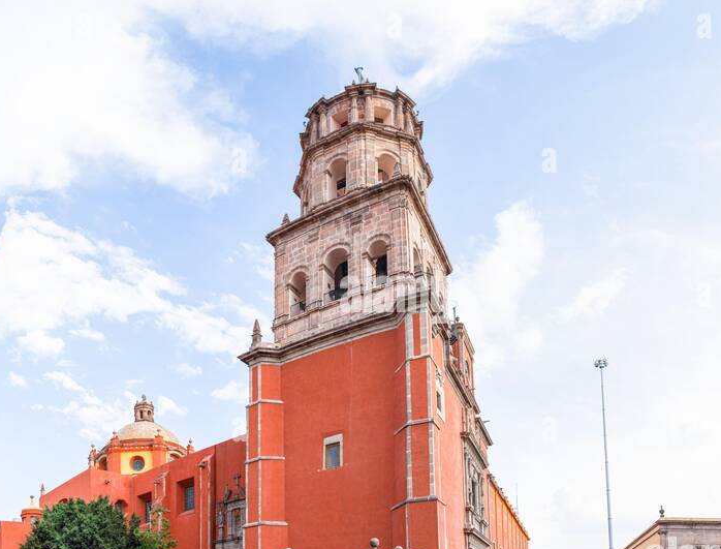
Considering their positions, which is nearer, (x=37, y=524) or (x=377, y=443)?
(x=377, y=443)

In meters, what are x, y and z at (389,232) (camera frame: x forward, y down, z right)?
(32.58, -1.53, 1.09)

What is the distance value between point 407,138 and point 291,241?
6160 mm

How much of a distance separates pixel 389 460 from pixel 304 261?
9141 mm

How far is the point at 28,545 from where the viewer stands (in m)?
38.7

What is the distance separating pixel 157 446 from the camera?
166 feet

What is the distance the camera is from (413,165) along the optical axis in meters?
36.1

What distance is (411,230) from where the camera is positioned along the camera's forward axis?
32.7 metres

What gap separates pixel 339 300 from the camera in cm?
3337

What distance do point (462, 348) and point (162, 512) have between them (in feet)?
50.1

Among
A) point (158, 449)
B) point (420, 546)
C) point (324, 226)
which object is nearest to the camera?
point (420, 546)

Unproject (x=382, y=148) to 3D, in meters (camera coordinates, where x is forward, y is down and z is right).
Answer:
(35.37, -4.92, 0.89)

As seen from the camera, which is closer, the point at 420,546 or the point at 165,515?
the point at 420,546

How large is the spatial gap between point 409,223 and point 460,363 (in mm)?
9024

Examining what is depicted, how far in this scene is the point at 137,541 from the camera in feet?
126

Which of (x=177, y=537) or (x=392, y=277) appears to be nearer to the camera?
(x=392, y=277)

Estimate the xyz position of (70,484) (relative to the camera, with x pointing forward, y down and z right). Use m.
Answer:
(45.54, 10.79, -14.89)

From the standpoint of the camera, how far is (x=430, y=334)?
2982cm

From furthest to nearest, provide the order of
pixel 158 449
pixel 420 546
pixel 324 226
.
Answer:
1. pixel 158 449
2. pixel 324 226
3. pixel 420 546

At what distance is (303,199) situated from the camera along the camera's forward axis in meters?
37.2

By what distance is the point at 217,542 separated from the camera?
1408 inches

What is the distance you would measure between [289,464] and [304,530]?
8.46 feet

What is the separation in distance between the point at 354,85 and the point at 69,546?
22426mm
